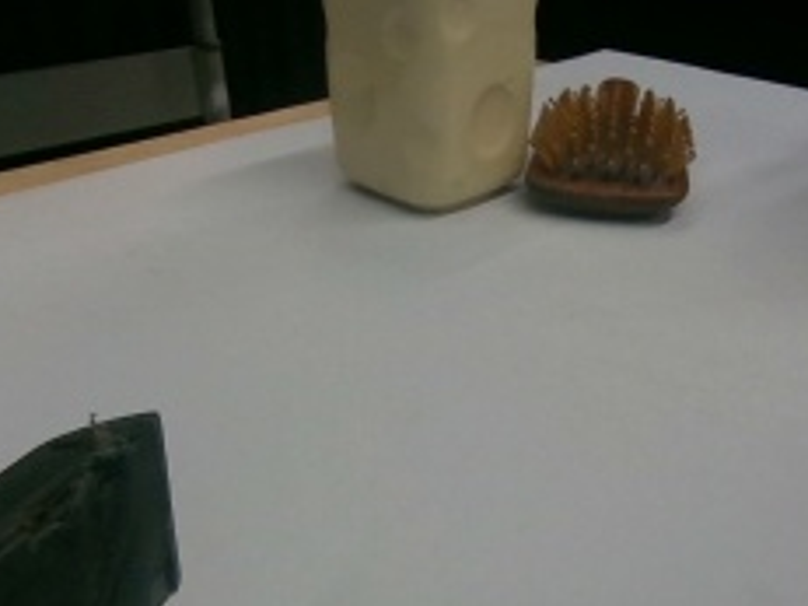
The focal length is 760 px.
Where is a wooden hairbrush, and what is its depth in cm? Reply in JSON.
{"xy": [613, 134], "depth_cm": 39.3}
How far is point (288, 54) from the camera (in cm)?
221.7
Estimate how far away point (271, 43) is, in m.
2.139
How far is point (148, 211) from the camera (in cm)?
37.2
